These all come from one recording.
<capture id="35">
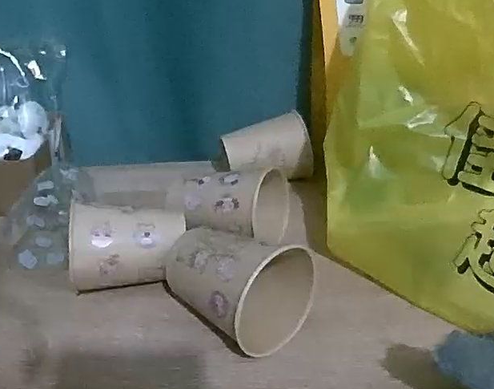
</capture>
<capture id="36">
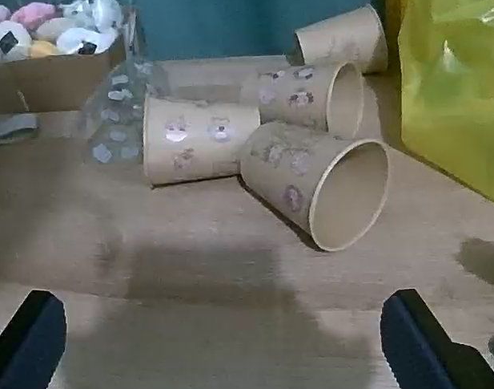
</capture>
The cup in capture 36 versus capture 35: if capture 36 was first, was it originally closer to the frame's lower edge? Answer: No.
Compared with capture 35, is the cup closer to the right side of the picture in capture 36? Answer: Yes.
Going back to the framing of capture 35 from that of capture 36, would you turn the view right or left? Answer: Right.
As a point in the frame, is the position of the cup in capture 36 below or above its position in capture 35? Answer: Above.
